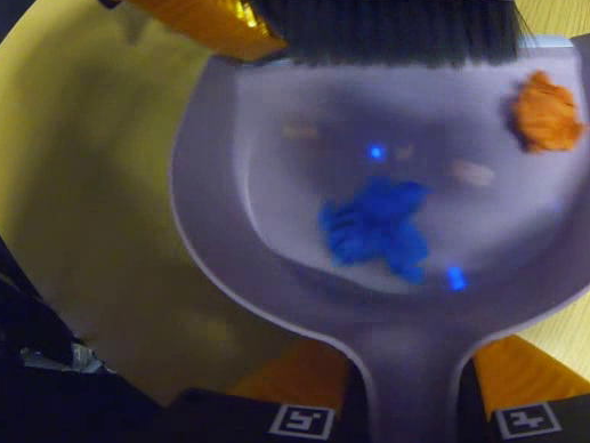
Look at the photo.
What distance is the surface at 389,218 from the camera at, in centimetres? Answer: 14.6
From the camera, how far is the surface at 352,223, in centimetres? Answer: 15.2
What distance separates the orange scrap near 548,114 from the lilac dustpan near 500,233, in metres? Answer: 0.064
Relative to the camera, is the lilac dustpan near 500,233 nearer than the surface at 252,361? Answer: yes
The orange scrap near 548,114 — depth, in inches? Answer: 4.8
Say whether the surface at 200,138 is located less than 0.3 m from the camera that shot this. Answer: yes
